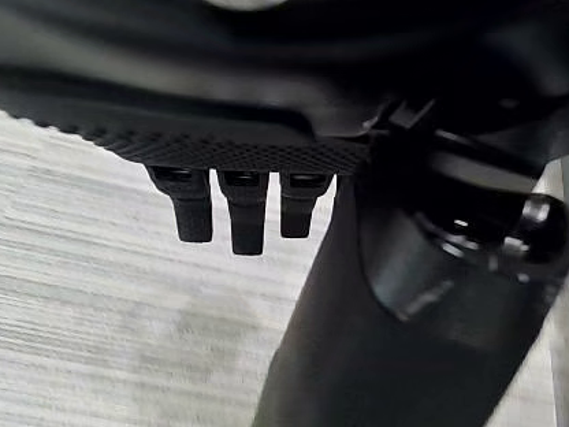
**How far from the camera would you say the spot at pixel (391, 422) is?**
approximately 0.083 metres

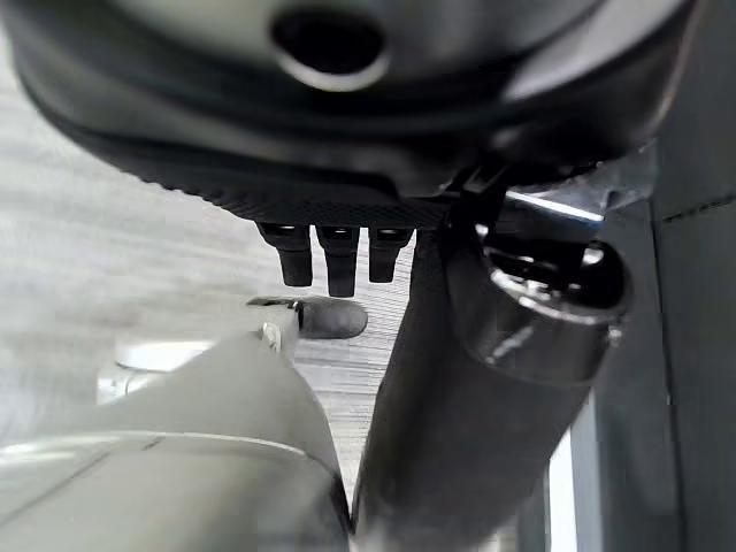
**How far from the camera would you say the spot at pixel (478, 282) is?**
approximately 0.070 metres

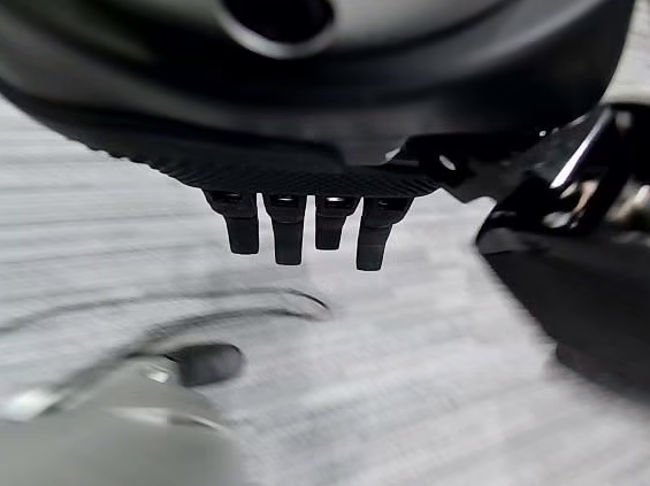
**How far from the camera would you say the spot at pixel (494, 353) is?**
approximately 0.751 metres

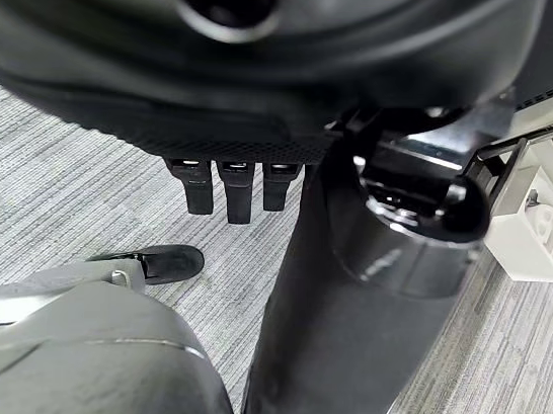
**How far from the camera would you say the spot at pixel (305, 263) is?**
approximately 0.084 metres

